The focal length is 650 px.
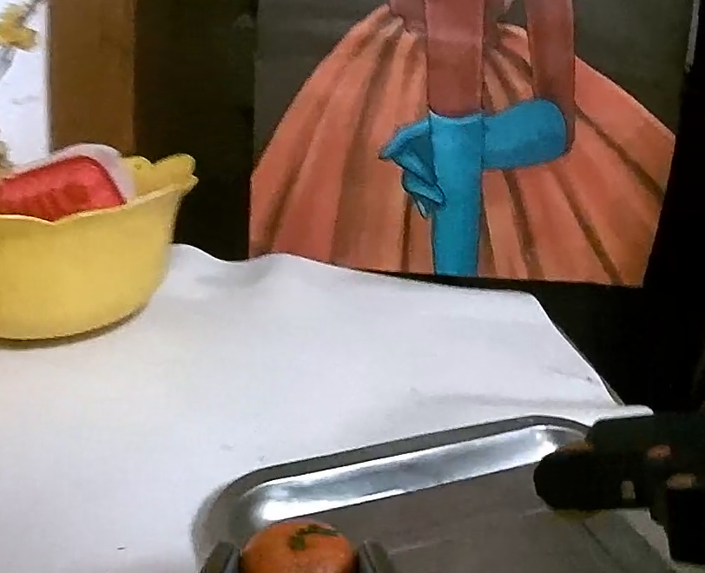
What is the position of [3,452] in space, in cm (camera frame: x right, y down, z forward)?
(-17.5, 7.8, 28.1)

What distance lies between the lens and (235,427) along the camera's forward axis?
1.076ft

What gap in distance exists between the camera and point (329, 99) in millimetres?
760

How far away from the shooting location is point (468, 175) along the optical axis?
822 mm

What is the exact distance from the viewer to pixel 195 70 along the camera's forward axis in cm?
71.9

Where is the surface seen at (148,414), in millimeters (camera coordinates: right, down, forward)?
(-110, 67, 329)

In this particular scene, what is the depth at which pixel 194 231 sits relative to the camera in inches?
31.14

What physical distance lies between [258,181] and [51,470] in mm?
553

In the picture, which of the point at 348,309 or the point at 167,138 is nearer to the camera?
the point at 348,309

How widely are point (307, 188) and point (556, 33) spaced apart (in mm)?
389

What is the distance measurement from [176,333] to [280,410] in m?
0.12

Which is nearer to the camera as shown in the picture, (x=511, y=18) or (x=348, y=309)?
(x=348, y=309)

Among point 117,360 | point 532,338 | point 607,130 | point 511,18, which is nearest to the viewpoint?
point 117,360

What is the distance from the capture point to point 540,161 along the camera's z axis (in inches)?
32.74

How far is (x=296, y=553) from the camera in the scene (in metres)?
0.14

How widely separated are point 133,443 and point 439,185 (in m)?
0.60

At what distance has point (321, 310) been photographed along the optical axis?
0.48 meters

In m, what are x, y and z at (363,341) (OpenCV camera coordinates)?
(0.007, 0.038, 0.440)

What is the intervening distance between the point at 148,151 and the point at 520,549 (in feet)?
1.62

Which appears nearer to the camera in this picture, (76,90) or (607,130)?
(76,90)

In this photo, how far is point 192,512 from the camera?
10.26 inches

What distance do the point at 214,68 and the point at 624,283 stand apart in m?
0.65

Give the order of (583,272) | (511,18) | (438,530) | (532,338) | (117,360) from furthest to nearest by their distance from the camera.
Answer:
(583,272)
(511,18)
(532,338)
(117,360)
(438,530)
